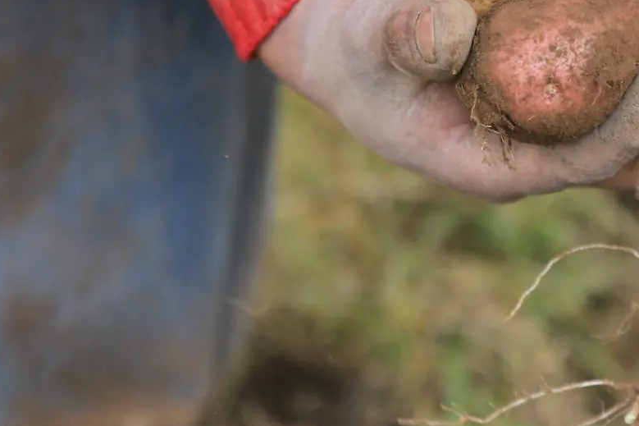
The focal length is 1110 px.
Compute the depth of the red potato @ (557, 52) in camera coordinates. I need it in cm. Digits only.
33.0
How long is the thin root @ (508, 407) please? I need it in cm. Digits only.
7.7
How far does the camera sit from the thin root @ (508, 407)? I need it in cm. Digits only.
36.6
